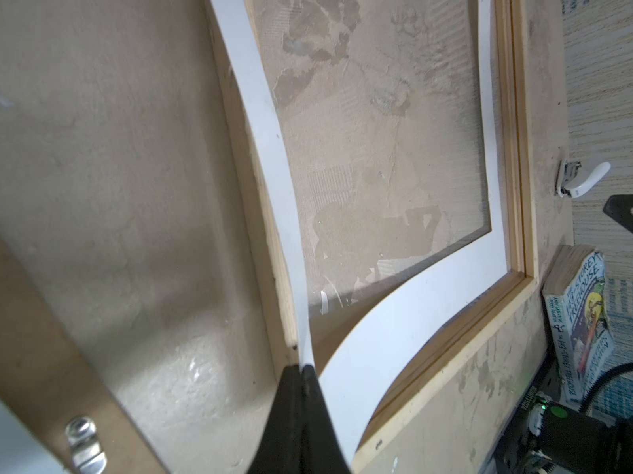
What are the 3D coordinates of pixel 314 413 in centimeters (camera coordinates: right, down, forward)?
(-0.1, 4.3, 7.1)

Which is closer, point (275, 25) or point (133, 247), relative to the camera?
point (133, 247)

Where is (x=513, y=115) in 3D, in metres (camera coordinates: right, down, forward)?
(0.213, -0.125, 0.300)

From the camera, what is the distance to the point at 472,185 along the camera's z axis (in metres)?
0.269

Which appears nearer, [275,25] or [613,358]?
[275,25]

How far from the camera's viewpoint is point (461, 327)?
250 mm

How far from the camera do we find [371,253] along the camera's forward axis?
0.612ft

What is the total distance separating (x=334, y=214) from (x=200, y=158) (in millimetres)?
82

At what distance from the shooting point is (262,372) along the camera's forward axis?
14.0 centimetres

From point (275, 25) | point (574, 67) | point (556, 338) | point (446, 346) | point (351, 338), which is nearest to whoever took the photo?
point (275, 25)

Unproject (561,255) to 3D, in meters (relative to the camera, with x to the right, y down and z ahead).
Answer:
(0.377, 0.026, 0.440)

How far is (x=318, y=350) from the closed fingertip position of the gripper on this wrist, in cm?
6.6

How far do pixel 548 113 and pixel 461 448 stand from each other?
0.425 metres

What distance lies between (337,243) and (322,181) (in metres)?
0.037

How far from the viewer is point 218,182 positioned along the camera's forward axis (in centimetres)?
12.2

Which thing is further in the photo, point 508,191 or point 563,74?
point 563,74

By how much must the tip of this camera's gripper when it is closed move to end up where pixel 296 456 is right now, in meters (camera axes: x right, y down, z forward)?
(0.003, -0.002, -0.035)

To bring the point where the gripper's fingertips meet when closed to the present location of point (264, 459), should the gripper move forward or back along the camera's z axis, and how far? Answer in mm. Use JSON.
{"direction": "back", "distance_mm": 36}

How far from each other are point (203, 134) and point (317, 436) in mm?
115

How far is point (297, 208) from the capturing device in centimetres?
14.8

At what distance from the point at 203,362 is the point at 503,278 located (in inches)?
12.81

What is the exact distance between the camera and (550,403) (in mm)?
367

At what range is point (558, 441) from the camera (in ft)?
1.096

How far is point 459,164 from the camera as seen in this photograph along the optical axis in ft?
0.828

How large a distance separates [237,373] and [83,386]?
0.061 metres

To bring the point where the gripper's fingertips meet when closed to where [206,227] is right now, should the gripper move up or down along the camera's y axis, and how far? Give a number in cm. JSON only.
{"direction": "up", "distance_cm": 5.2}

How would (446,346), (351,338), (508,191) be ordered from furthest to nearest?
(508,191) > (446,346) > (351,338)
